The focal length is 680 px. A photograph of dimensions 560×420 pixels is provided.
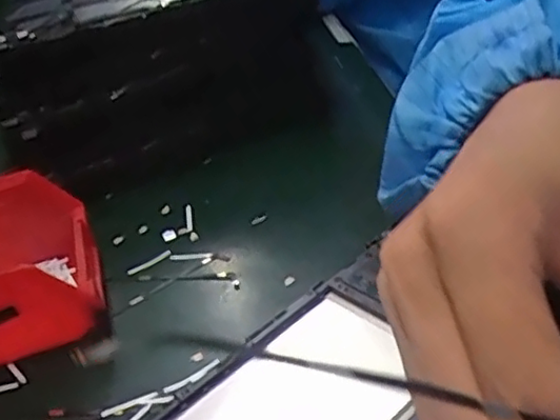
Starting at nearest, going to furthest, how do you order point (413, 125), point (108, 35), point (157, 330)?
point (413, 125), point (157, 330), point (108, 35)

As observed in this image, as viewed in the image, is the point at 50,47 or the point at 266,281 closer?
the point at 266,281

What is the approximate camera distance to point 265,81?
54.5cm

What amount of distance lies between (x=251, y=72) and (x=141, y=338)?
0.233m

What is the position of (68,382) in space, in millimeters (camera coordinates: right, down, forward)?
(-124, 101, 387)

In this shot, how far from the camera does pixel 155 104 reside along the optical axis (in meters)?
0.530

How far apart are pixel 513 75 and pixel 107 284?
1.054 ft

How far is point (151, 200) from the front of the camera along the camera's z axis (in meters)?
0.529

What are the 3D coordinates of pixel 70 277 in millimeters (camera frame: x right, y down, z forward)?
(-147, 47, 466)

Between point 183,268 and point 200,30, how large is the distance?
0.179 metres

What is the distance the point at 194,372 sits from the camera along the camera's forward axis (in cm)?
38.1

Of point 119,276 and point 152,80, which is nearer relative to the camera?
point 119,276

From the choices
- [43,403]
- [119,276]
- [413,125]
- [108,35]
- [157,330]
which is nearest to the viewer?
[413,125]

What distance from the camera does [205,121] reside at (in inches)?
21.30

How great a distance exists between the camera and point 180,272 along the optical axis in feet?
1.484

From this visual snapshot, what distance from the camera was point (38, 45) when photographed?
20.27 inches

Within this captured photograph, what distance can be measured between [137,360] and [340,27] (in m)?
0.490

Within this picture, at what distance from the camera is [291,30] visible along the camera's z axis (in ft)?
1.779

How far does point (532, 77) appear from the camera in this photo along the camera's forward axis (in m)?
0.205

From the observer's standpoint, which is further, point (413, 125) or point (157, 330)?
point (157, 330)

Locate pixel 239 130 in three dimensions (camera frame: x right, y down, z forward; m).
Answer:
(-0.033, -0.064, 0.552)

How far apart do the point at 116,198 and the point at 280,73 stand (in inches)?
6.46

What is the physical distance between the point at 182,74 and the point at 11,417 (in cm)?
27.3
